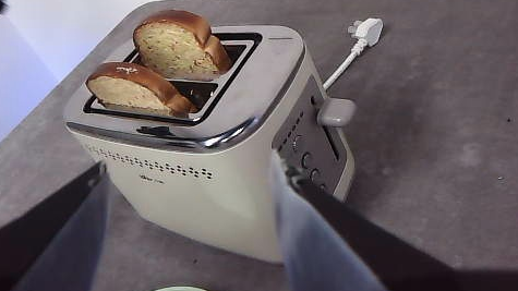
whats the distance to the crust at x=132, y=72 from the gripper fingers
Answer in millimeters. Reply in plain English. The separation between the fingertips and the crust at x=132, y=72 measures 295 millimetres.
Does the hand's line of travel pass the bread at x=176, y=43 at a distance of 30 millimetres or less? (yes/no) No
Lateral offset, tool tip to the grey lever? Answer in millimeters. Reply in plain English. The arm's lateral step to align the jaws with the grey lever is 120 millimetres to the right.
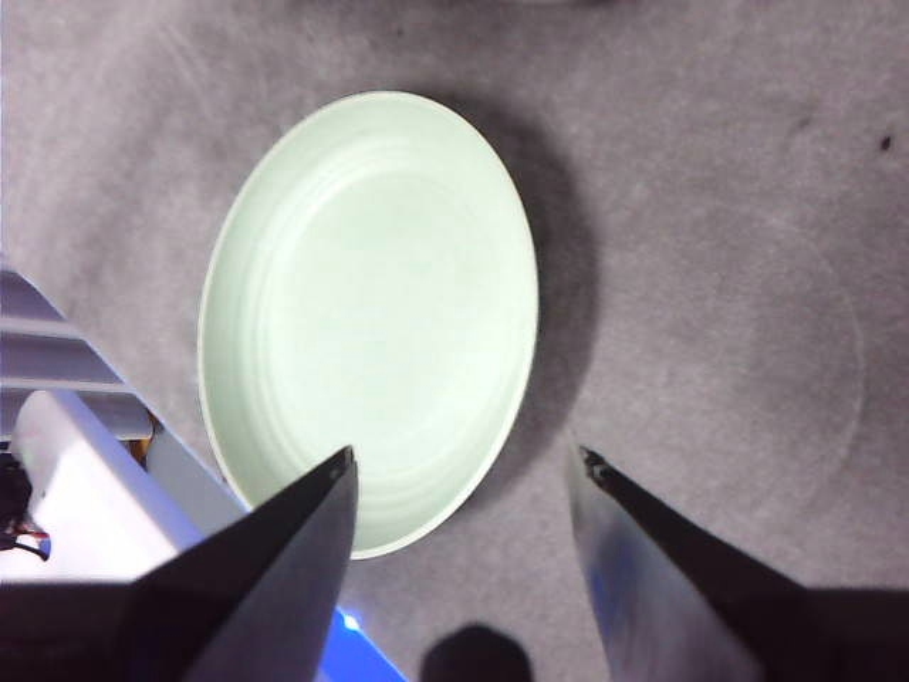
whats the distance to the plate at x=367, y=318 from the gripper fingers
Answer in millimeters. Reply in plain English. The separation between the fingertips and the plate measures 179 millimetres.
